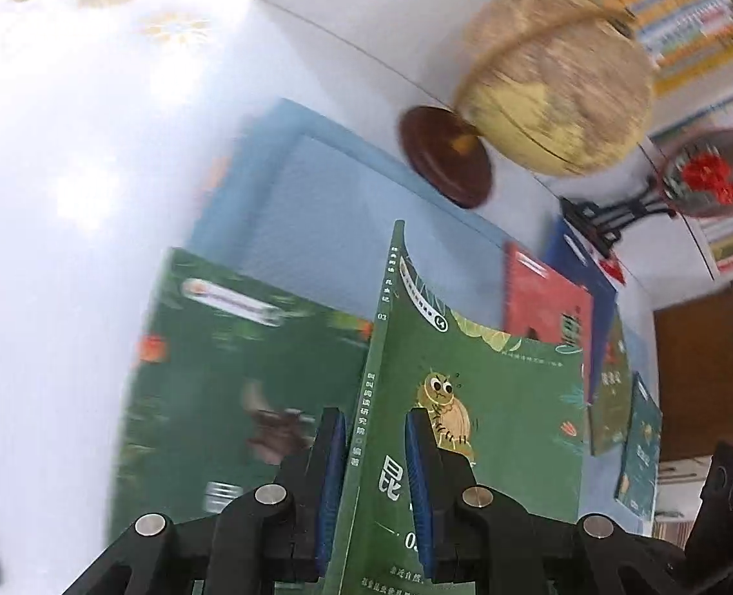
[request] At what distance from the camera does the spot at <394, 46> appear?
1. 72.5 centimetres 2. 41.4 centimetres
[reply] 2.
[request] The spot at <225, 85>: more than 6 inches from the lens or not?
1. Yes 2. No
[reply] 1.
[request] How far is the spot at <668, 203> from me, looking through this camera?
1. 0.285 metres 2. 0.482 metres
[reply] 2.
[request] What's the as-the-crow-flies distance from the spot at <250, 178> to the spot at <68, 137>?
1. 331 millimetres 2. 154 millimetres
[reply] 2.
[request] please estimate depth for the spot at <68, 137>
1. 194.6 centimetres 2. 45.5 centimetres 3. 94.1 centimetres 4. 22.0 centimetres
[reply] 4.
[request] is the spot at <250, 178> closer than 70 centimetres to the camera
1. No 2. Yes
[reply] 2.
